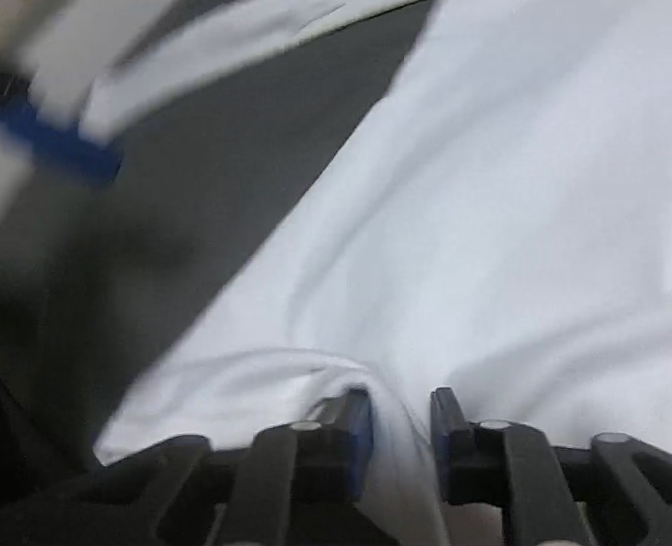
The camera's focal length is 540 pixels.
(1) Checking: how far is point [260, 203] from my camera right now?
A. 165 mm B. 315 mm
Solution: B.
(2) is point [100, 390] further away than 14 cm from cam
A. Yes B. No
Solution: A.
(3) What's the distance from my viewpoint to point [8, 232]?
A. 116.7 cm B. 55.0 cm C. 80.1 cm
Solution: B.
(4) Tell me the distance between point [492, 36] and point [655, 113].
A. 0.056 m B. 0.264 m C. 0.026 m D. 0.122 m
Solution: D.
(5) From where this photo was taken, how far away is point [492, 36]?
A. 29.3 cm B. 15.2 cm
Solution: A.
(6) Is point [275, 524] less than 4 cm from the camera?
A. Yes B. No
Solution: B.
